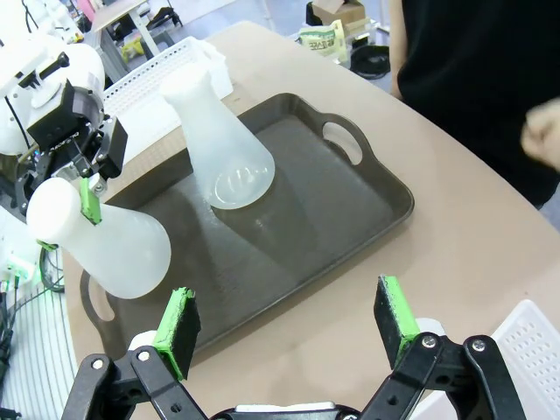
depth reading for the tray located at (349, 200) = 362 millimetres
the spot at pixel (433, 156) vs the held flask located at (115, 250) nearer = The held flask located at (115, 250)
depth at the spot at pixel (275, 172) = 414 millimetres
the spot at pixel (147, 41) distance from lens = 2175 millimetres
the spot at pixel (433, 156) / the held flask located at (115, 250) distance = 377 millimetres
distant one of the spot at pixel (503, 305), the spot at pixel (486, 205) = The spot at pixel (486, 205)
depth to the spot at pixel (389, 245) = 325 millimetres
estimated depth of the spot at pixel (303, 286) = 307 millimetres
